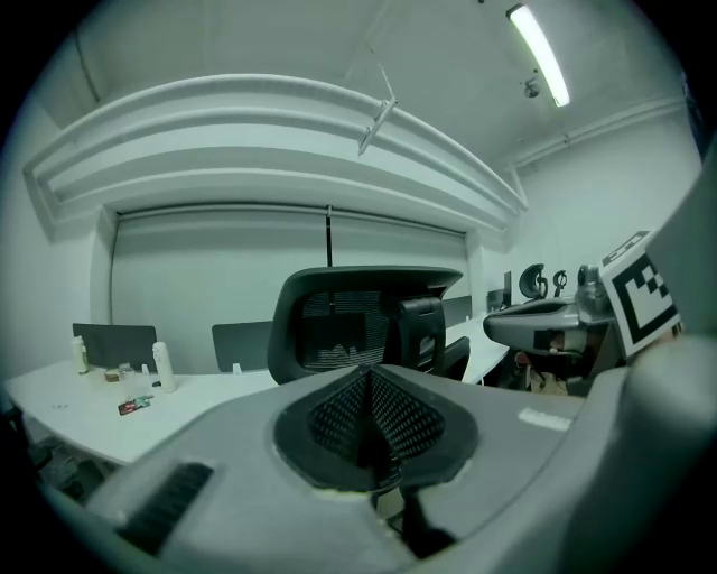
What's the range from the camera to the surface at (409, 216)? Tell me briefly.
Somewhere near 147.0 cm.
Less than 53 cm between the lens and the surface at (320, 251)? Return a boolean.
false
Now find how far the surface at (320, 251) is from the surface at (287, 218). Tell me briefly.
Around 33.4 cm.
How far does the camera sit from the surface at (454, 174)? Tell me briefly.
Close to 109.0 cm.
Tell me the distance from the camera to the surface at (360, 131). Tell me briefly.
Close to 74.0 cm.
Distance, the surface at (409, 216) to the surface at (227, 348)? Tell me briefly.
164.7 cm or so.
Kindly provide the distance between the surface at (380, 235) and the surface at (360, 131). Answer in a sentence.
That's roughly 79.5 cm.
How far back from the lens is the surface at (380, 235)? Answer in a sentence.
I'd say 138.8 cm.
